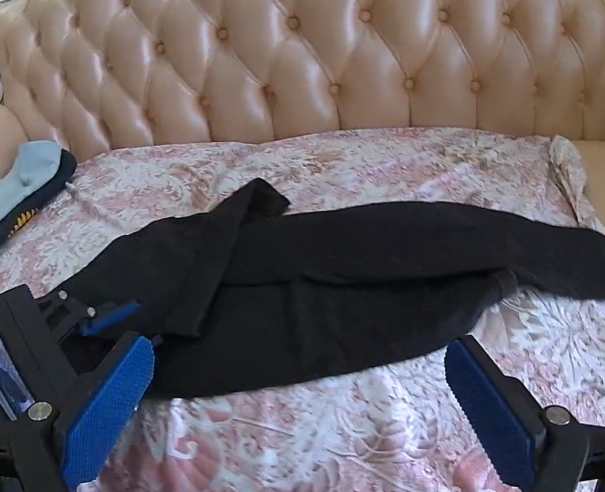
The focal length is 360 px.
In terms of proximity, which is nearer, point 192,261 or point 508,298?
point 508,298

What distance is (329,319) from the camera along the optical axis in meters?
0.28

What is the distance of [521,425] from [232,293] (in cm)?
28.3

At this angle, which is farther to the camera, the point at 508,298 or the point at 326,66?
the point at 326,66

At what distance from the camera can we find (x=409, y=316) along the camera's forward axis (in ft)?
0.93

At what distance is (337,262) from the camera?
32.2cm

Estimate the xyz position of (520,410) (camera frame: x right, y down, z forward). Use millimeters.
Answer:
(53, 41, 69)

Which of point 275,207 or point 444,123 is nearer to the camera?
point 275,207

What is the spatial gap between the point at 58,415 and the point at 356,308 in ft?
0.81

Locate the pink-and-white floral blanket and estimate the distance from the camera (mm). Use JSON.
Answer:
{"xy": [333, 443], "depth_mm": 223}

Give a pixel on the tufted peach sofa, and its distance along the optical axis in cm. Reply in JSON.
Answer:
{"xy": [304, 4], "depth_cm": 52.0}

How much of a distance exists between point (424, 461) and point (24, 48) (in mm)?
1063

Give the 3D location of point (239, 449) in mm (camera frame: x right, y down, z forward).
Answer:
(-45, 148, 230)

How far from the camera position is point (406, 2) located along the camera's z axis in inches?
19.40

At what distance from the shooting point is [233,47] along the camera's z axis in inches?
22.96

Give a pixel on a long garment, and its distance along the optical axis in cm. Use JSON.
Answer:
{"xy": [362, 279], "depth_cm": 30.6}

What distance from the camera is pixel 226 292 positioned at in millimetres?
327

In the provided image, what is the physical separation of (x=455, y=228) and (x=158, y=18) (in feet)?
2.12

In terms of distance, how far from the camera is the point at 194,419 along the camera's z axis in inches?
9.83

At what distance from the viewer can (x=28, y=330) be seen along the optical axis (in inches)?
7.87
